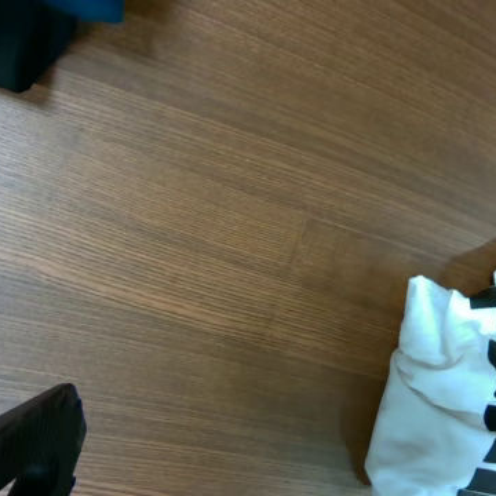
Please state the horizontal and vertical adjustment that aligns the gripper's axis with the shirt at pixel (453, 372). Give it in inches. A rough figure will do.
Move the gripper 4 in to the right and 6 in down.
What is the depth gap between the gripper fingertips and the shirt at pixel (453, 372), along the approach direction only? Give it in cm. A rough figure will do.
18 cm more.
